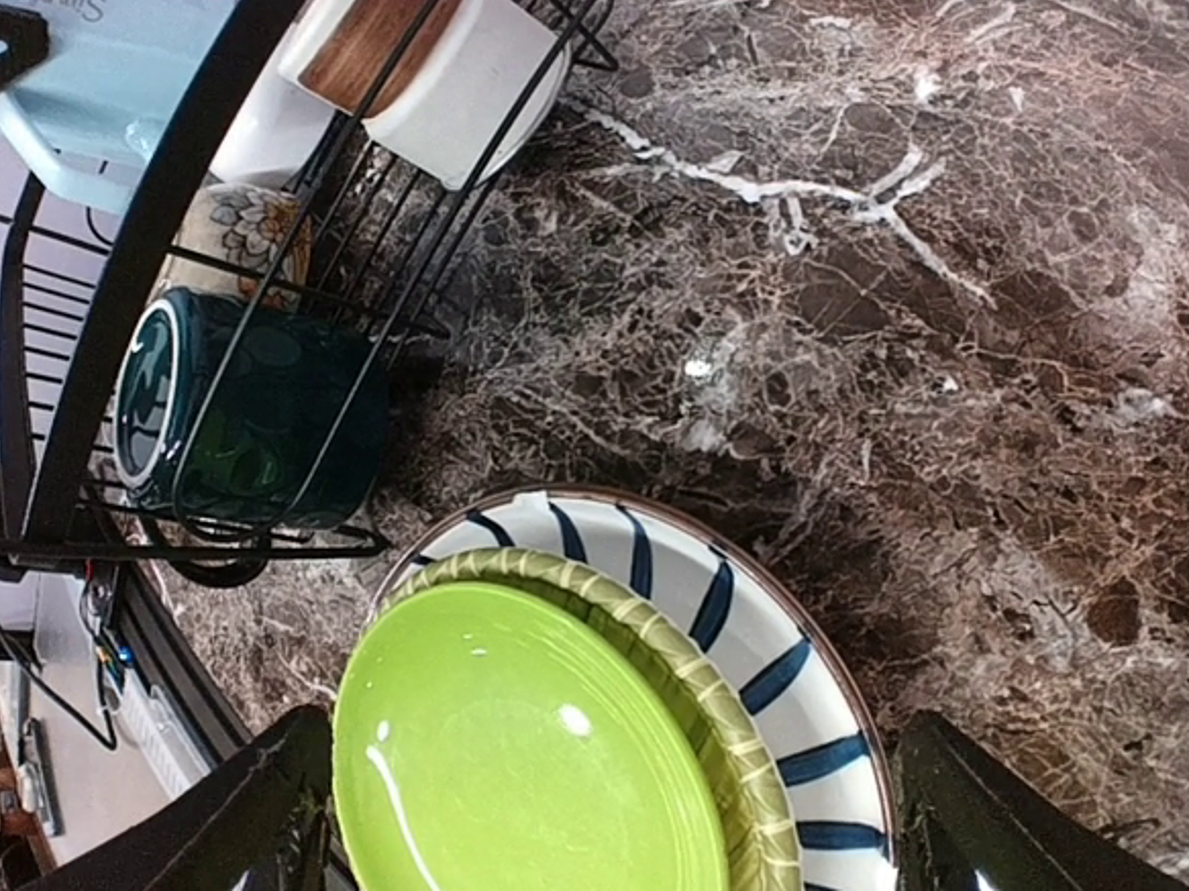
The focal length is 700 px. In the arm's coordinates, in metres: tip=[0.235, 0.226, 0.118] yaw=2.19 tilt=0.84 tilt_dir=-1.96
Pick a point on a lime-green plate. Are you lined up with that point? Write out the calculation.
Lime-green plate: pixel (506, 757)
Where the gripper would land if lowered vertically: (789, 675)
Offset right in the image ≈ -0.083 m
Offset up in the image ≈ -0.030 m
Image right, in the arm's axes = (cos(yaw), sin(yaw)) = (cos(2.19), sin(2.19)) = (-0.580, 0.814)
Image up, in the arm's axes = (-sin(yaw), cos(yaw)) = (-0.814, -0.580)
Move = offset right × image right + offset up × image up = -0.083 × (-0.580, 0.814) + (-0.030) × (-0.814, -0.580) = (0.073, -0.050) m
Target = tip + move = (0.235, 0.226) + (0.073, -0.050) = (0.308, 0.176) m
Distance to move = √(0.073² + (-0.050)²) = 0.088 m
Lined up (within 0.02 m)? 0.088 ≥ 0.02, so no
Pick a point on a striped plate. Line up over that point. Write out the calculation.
Striped plate: pixel (765, 645)
Where the gripper would land if lowered vertically: (789, 675)
Offset right in the image ≈ -0.007 m
Offset up in the image ≈ 0.007 m
Image right, in the arm's axes = (cos(yaw), sin(yaw)) = (cos(2.19), sin(2.19)) = (-0.580, 0.814)
Image up, in the arm's axes = (-sin(yaw), cos(yaw)) = (-0.814, -0.580)
Move = offset right × image right + offset up × image up = -0.007 × (-0.580, 0.814) + 0.007 × (-0.814, -0.580) = (-0.002, -0.010) m
Target = tip + move = (0.235, 0.226) + (-0.002, -0.010) = (0.233, 0.216) m
Distance to move = √((-0.002)² + (-0.010)²) = 0.010 m
Lined up before moving (within 0.02 m)? 0.010 < 0.02, so yes
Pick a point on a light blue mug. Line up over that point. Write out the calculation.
Light blue mug: pixel (135, 25)
Where the gripper would land if lowered vertically: (789, 675)
Offset right in the image ≈ -0.161 m
Offset up in the image ≈ 0.197 m
Image right, in the arm's axes = (cos(yaw), sin(yaw)) = (cos(2.19), sin(2.19)) = (-0.580, 0.814)
Image up, in the arm's axes = (-sin(yaw), cos(yaw)) = (-0.814, -0.580)
Move = offset right × image right + offset up × image up = -0.161 × (-0.580, 0.814) + 0.197 × (-0.814, -0.580) = (-0.067, -0.245) m
Target = tip + move = (0.235, 0.226) + (-0.067, -0.245) = (0.168, -0.019) m
Distance to move = √((-0.067)² + (-0.245)²) = 0.254 m
Lined up before moving (within 0.02 m)? 0.254 ≥ 0.02, so no
